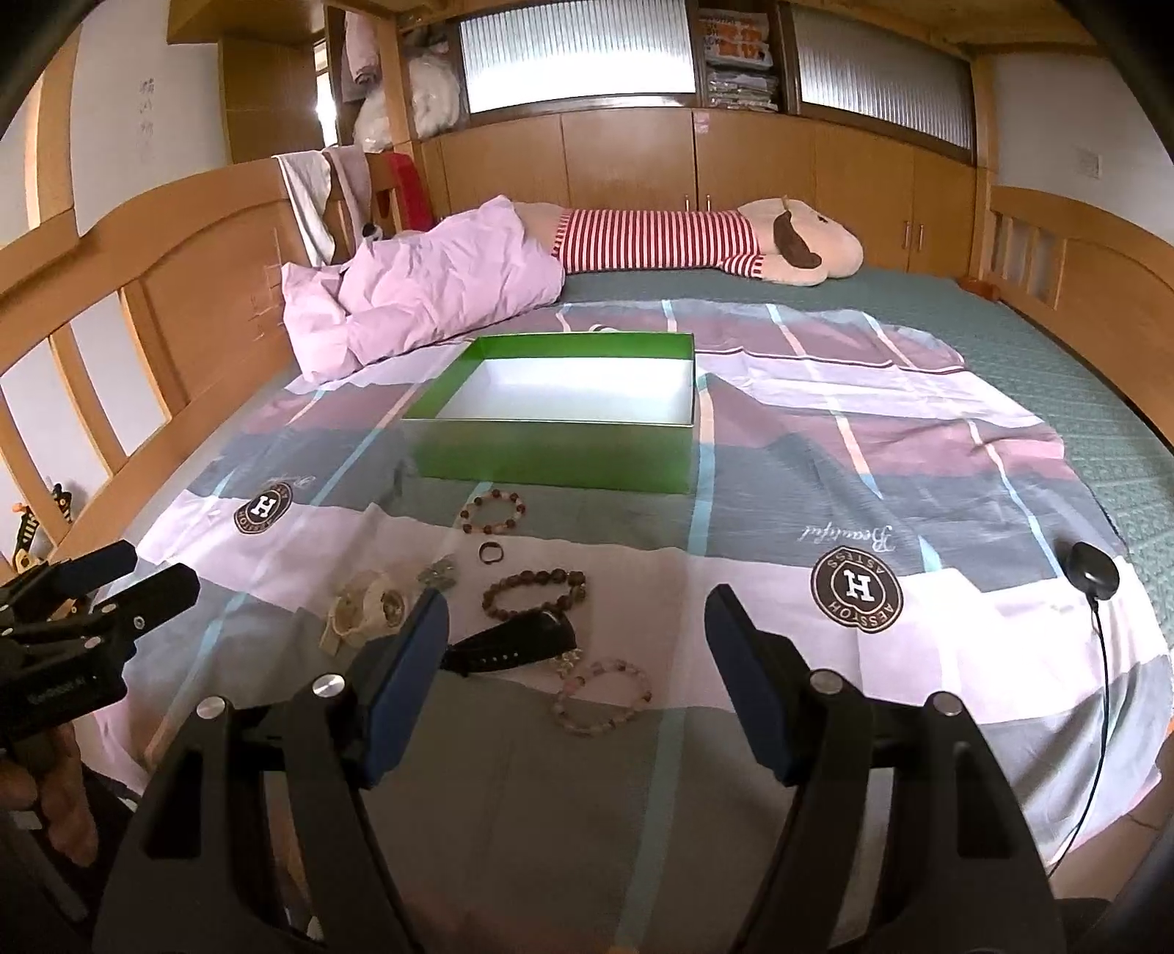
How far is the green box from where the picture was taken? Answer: It's roughly 56.6 cm from the lens.
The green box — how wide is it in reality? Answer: 29.8 cm or so.
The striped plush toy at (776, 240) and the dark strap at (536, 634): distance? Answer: That's roughly 105.4 cm.
